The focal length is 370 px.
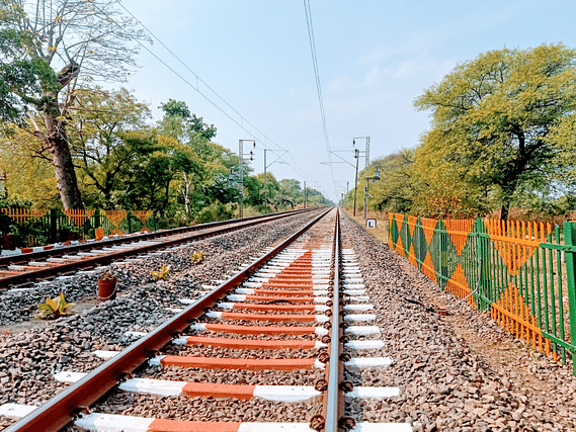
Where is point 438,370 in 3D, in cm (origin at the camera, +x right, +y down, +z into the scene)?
(128, 132, 312)

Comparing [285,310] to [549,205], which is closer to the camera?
[285,310]

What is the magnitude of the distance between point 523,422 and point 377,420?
96 cm

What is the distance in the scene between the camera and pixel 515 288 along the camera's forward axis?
4.73 meters

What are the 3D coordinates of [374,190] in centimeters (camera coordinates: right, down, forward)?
(1012, -297, 4330)

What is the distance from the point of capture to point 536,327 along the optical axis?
167 inches

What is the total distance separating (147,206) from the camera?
26121 mm

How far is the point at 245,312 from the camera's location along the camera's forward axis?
493 centimetres

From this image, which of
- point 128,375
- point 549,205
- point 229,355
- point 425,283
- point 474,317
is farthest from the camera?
point 549,205

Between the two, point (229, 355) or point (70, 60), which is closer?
point (229, 355)

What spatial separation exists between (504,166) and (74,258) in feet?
80.2

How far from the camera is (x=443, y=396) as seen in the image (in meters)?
2.74

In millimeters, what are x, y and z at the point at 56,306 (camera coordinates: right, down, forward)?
(-2980, 1159, 4734)

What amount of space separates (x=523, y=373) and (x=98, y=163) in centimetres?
2689

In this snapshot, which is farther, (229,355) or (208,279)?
(208,279)

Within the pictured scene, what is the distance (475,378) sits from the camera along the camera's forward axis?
118 inches

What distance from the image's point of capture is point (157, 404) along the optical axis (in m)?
2.61

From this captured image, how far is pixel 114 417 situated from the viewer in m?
2.39

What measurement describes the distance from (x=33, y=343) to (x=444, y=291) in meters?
6.90

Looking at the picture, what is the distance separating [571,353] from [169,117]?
4836 cm

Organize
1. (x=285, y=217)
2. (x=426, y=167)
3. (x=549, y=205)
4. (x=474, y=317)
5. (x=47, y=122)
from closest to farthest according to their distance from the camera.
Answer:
(x=474, y=317) → (x=47, y=122) → (x=549, y=205) → (x=426, y=167) → (x=285, y=217)

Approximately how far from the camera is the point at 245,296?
18.2 feet

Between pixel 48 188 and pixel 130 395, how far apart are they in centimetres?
2672
